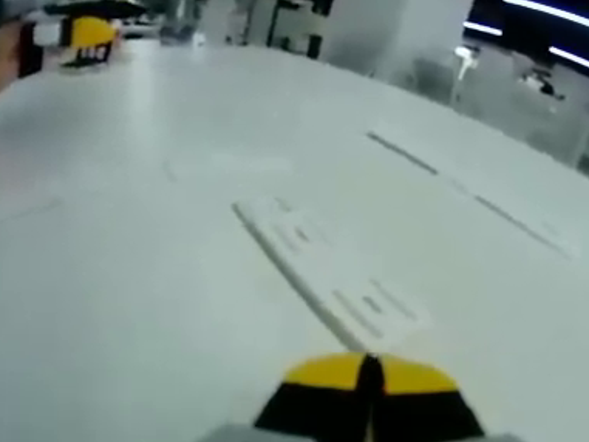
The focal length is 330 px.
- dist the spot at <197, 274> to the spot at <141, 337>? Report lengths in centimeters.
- 4.5 centimetres
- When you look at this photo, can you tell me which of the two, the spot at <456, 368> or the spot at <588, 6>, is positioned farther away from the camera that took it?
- the spot at <588, 6>
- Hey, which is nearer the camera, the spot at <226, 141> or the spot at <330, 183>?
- the spot at <330, 183>
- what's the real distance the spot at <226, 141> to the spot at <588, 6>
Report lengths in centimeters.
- 452.1 centimetres
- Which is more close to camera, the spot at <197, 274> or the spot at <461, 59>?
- the spot at <197, 274>
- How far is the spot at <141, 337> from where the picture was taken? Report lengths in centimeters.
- 11.7 centimetres
